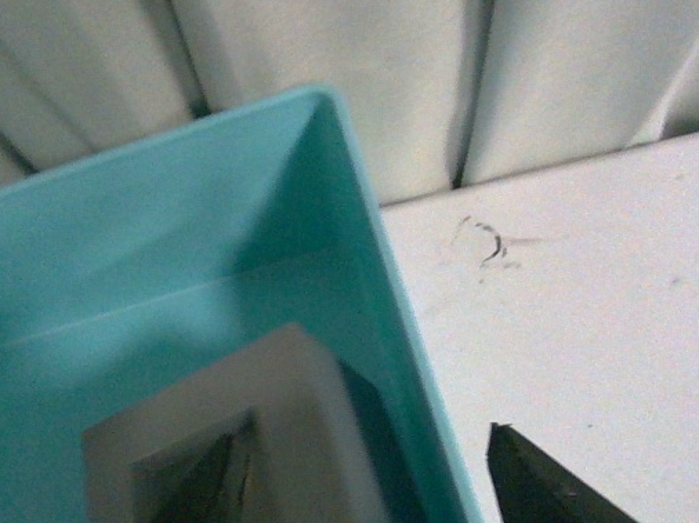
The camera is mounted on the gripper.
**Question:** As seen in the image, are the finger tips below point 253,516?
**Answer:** no

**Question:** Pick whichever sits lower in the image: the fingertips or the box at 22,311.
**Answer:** the fingertips

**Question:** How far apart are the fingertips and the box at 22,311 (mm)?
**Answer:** 259

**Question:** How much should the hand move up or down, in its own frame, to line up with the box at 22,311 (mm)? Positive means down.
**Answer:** 79

